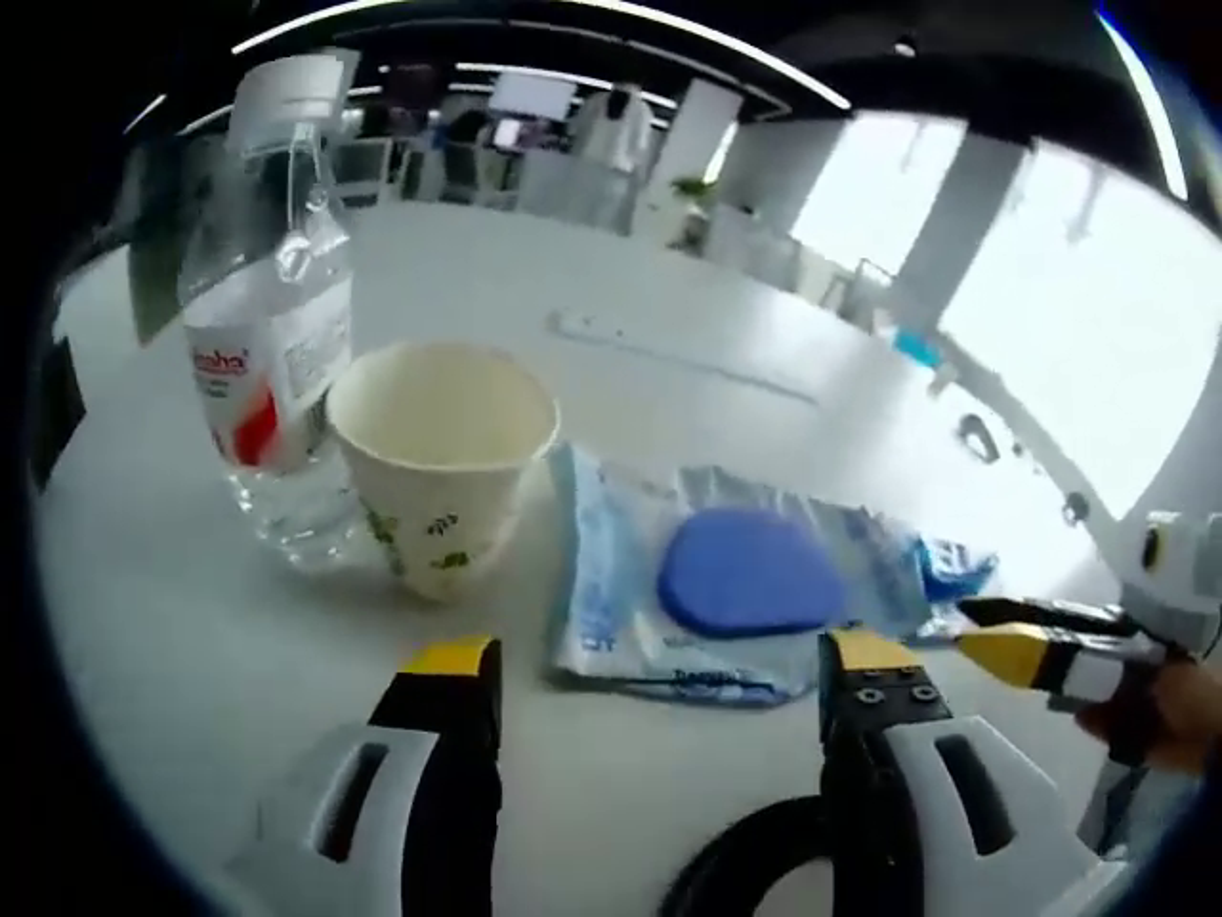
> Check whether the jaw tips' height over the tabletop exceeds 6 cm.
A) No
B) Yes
A
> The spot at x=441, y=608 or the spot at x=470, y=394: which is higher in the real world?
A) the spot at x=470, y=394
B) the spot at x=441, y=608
A
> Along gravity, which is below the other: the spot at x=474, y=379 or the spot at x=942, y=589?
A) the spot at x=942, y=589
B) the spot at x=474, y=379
A
